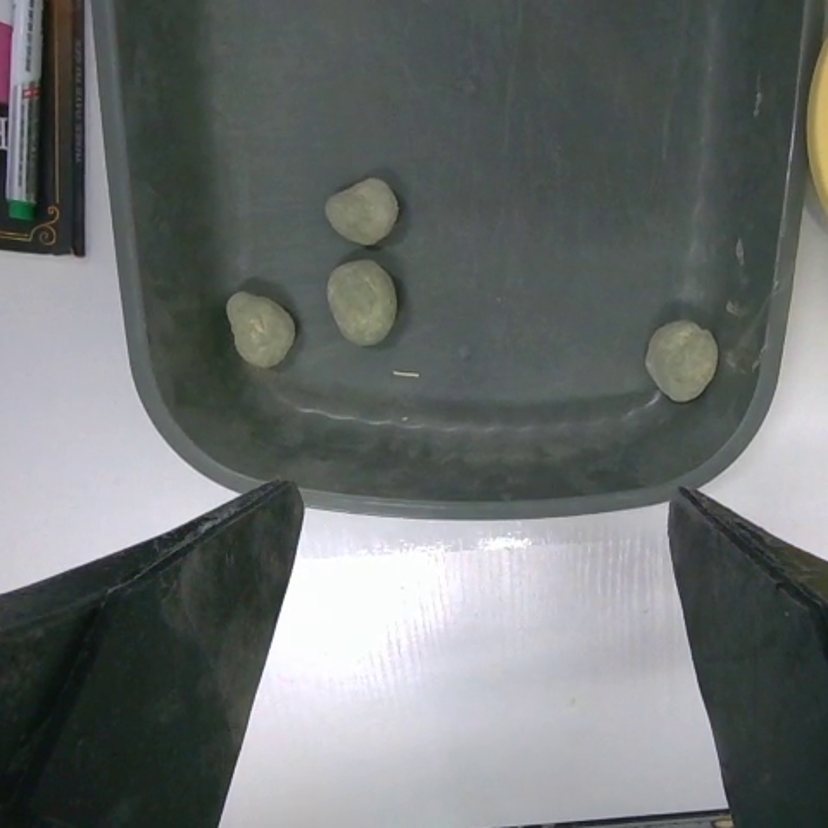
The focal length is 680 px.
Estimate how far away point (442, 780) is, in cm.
37.4
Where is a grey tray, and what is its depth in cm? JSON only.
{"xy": [592, 163], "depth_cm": 31.0}
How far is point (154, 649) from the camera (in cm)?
6.9
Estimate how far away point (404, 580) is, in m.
0.349
